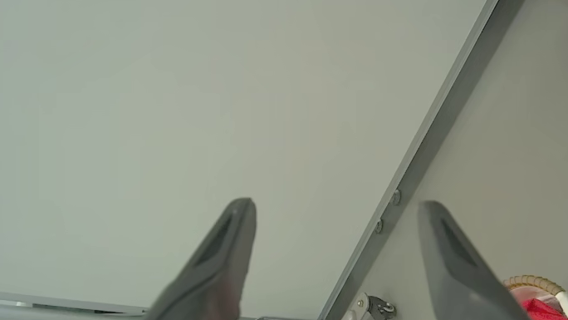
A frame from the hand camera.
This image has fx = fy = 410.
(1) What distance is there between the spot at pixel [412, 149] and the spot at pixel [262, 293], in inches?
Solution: about 19.2in
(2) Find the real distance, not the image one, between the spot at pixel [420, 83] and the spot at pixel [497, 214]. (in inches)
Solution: about 10.5in
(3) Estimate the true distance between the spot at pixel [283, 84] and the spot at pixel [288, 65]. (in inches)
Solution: about 1.3in
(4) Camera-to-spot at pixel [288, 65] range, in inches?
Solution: about 27.3in
